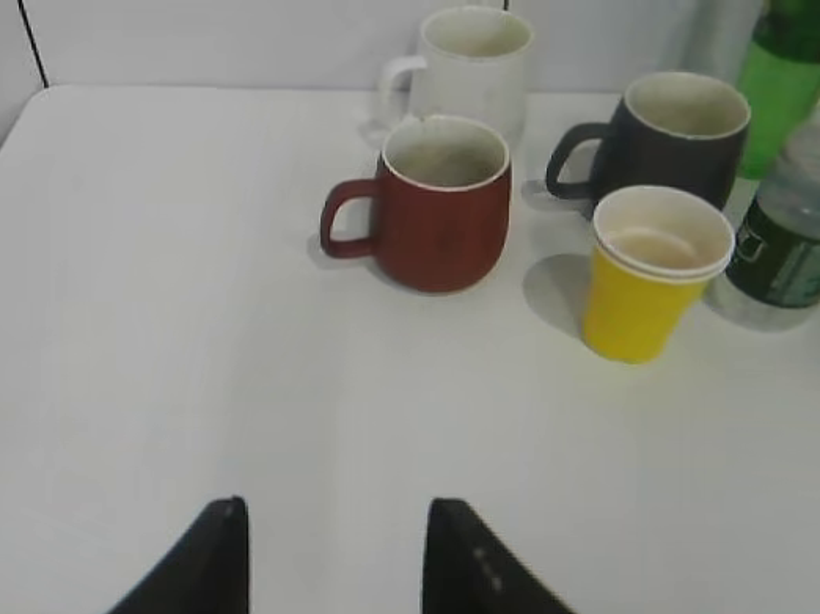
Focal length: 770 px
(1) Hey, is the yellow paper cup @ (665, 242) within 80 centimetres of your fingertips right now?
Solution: yes
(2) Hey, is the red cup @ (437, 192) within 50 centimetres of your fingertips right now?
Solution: yes
